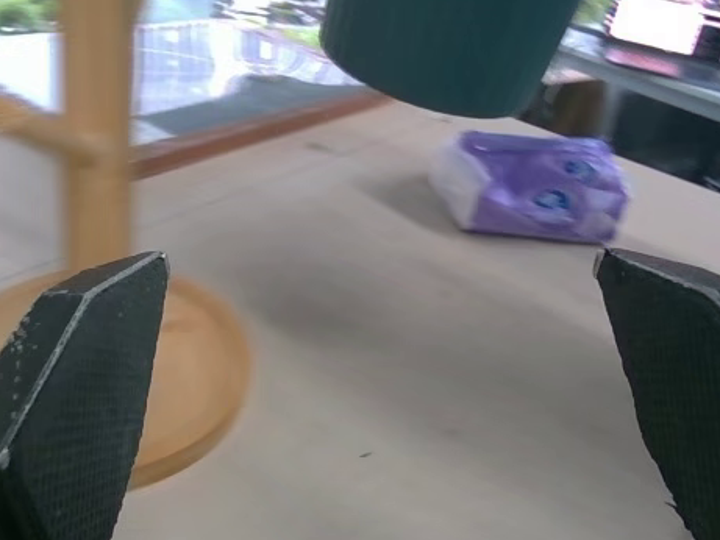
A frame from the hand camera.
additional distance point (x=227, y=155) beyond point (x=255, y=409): 8 in
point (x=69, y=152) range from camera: 7 in
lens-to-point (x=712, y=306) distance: 3 in
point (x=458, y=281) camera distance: 14 in
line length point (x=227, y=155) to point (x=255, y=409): 10 in
